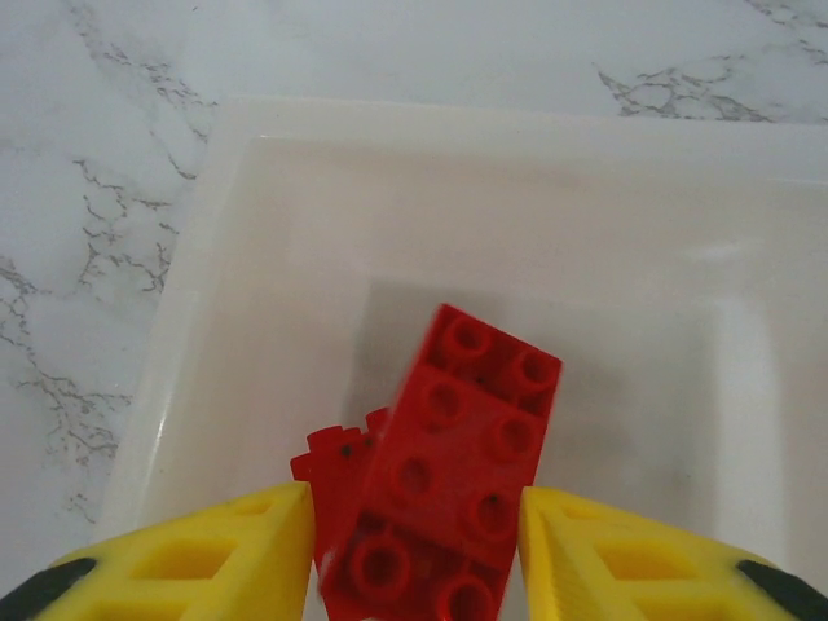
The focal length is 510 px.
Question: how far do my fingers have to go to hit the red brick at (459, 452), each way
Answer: 0.8 cm to the right / 0.8 cm up / 0.7 cm forward

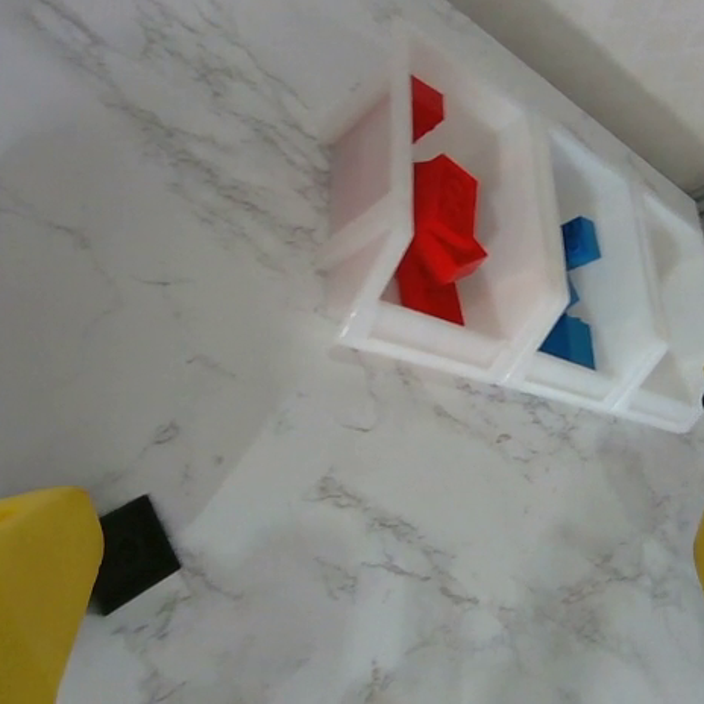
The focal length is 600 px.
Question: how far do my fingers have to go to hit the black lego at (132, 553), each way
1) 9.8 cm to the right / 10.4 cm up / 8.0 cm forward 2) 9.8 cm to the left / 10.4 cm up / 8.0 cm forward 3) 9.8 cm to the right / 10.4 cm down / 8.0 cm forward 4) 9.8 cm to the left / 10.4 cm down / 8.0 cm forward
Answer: 4

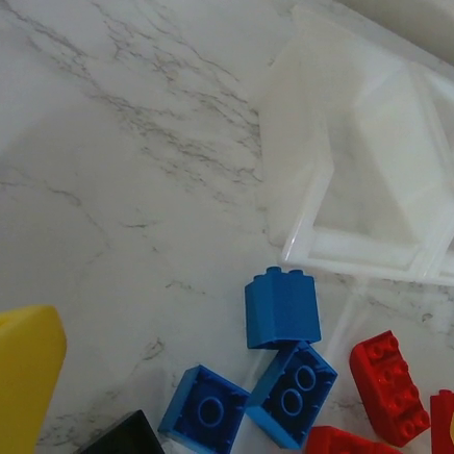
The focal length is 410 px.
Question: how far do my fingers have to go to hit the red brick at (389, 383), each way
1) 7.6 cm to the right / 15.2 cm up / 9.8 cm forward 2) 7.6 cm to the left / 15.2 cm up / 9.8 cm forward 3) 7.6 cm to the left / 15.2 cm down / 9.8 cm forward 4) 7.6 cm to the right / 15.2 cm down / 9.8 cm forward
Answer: 4

